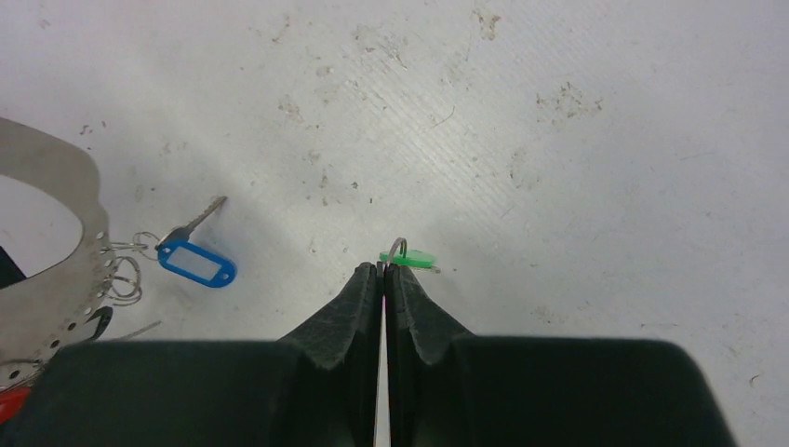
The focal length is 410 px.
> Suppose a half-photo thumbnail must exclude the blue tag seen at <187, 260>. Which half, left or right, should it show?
Right.
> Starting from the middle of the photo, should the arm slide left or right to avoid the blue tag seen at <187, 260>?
Right.
